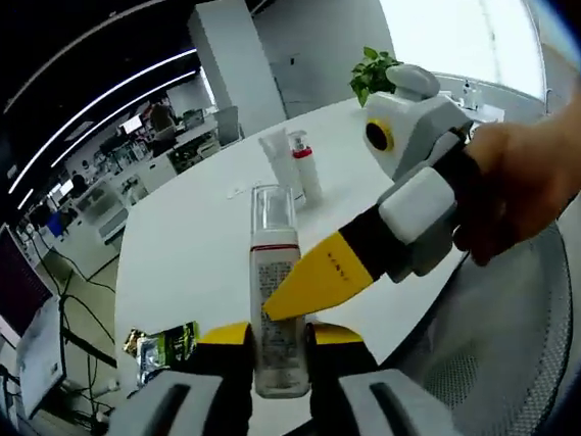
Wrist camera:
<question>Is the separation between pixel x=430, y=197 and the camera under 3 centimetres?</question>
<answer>No</answer>
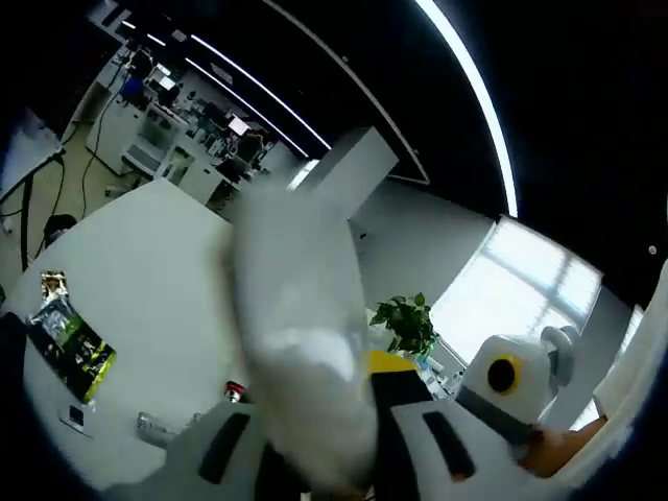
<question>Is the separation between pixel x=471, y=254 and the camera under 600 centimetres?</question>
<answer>Yes</answer>
